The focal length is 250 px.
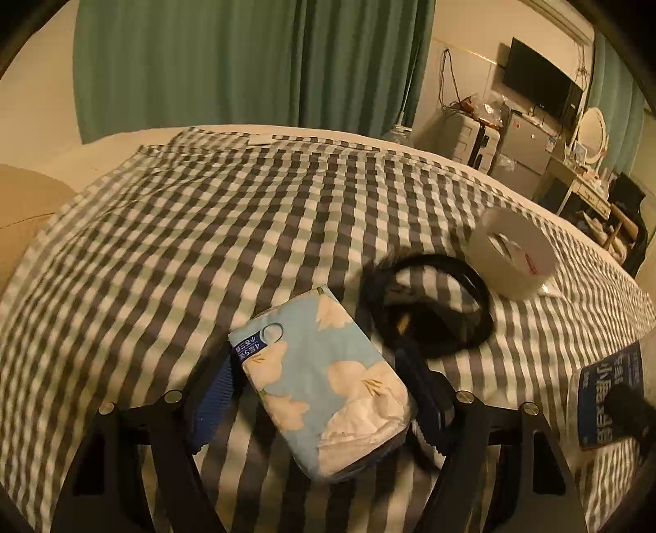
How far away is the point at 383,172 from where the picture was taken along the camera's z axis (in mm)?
221

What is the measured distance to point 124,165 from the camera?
0.691ft

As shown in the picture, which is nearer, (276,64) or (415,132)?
(276,64)

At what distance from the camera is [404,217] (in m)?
0.186

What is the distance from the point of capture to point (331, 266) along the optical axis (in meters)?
0.149

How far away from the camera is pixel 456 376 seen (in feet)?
0.373

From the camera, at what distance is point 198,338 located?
113 millimetres

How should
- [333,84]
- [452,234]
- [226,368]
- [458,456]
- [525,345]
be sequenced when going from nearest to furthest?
[458,456] < [226,368] < [525,345] < [452,234] < [333,84]

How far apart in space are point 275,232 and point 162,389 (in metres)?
0.116

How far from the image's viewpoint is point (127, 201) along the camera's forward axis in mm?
178

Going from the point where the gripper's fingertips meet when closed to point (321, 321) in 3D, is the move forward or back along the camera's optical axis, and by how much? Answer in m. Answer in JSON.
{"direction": "back", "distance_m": 0.028}

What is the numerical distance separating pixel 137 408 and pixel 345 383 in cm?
7.5

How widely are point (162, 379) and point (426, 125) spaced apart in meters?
1.937

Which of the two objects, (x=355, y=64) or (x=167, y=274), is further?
(x=355, y=64)

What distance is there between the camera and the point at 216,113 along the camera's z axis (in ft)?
2.738

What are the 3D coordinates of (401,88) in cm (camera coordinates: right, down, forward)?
(58.0, -133.2, 131.0)

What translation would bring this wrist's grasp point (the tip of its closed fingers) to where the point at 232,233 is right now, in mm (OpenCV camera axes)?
(-57, -67, 30)

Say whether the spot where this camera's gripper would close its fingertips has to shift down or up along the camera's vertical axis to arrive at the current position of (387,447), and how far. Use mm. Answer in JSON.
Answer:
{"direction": "down", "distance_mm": 24}

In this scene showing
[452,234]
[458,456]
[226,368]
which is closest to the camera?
[458,456]

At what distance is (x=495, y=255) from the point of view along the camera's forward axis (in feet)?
0.476

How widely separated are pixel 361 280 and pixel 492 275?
0.102 meters

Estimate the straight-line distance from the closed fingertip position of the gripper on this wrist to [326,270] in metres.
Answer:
0.044

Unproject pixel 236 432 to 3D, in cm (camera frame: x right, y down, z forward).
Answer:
(-3.4, 6.4, 8.9)

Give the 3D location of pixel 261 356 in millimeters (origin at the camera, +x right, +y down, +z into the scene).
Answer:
(-22, 29, 94)

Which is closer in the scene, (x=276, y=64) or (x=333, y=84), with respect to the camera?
(x=276, y=64)

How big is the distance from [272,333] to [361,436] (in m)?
0.053

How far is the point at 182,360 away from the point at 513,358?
19.0cm
